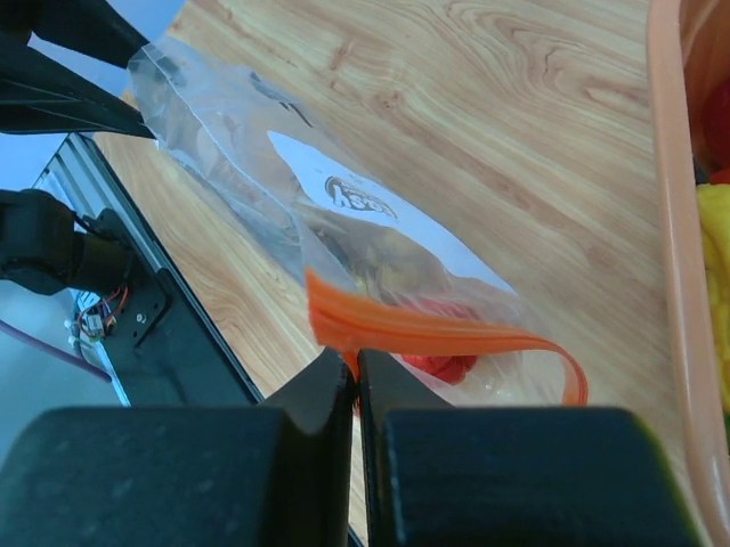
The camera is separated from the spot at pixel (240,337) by 42 centimetres.
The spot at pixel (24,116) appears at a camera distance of 21 centimetres.
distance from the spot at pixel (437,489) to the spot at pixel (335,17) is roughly 52 centimetres
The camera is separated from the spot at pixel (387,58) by 42 centimetres.
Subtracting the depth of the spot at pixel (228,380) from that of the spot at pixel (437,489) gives -38 centimetres.
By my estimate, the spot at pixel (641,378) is 26 centimetres from the camera.
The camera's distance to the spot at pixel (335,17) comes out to 46 centimetres.
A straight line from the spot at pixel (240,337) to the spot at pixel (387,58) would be 30 centimetres long.
